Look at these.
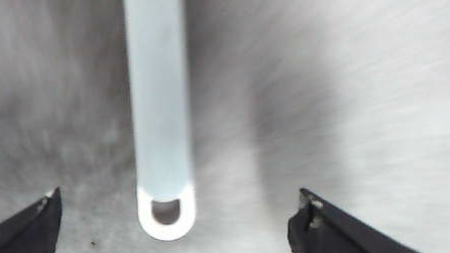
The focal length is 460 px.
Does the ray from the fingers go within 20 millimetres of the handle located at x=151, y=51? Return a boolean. false
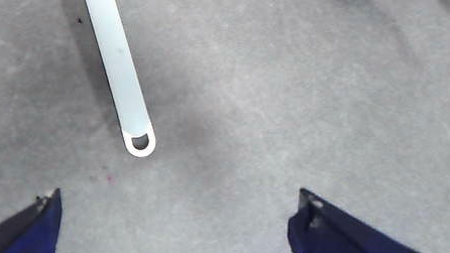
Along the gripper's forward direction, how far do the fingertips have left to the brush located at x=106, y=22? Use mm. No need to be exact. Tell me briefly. Still 184 millimetres.
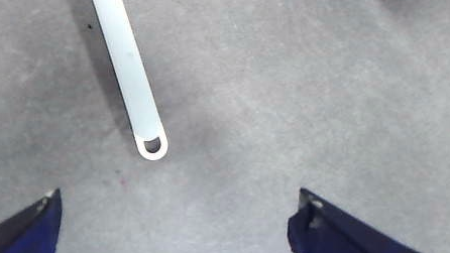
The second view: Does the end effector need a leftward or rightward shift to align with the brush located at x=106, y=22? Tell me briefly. Left.
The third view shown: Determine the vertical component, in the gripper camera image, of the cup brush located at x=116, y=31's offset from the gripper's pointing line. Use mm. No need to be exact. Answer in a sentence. That's 17 millimetres up, gripper frame.
